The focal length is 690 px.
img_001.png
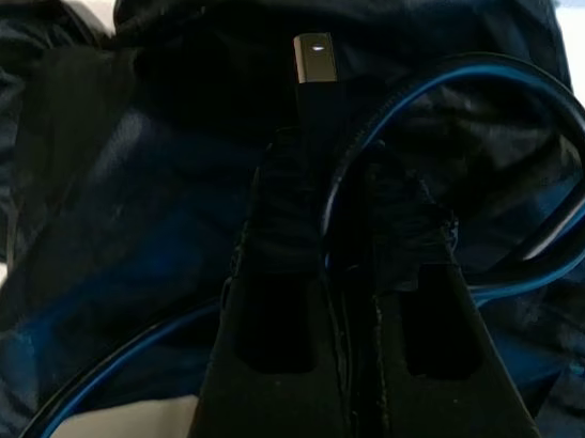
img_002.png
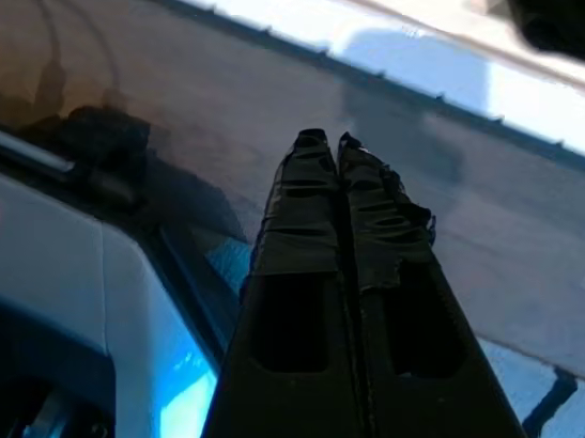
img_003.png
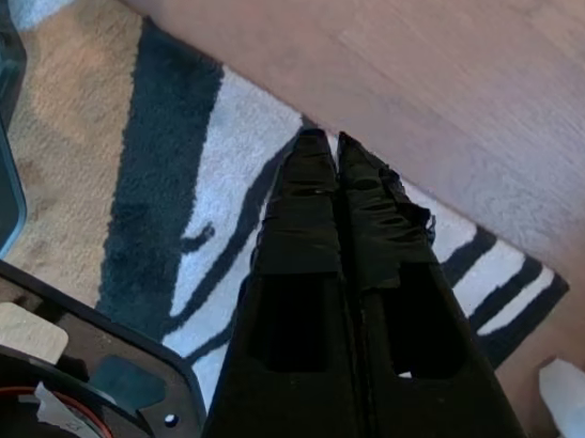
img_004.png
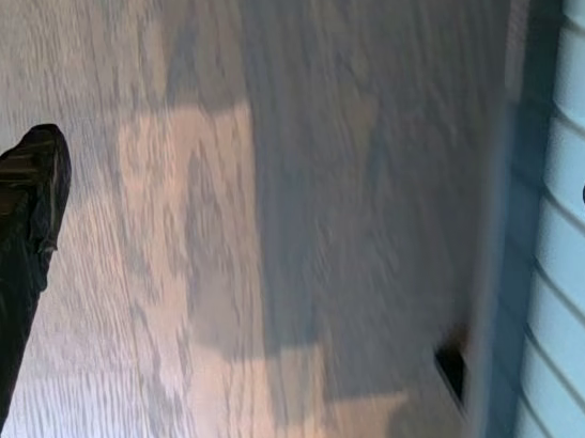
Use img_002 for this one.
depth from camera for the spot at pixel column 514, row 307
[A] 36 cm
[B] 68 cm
[B]

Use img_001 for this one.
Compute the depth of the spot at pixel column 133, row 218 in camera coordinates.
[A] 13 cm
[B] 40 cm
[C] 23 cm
[A]

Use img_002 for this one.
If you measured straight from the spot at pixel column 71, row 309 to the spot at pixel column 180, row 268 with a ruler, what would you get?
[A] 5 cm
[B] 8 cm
[B]

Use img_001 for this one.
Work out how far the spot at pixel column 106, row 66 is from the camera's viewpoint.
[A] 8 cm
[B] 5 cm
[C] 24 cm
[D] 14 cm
[D]

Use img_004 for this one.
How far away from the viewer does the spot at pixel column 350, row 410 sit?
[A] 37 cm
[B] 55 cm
[B]

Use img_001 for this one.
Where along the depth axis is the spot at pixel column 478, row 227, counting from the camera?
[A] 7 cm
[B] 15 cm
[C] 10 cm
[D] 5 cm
[B]

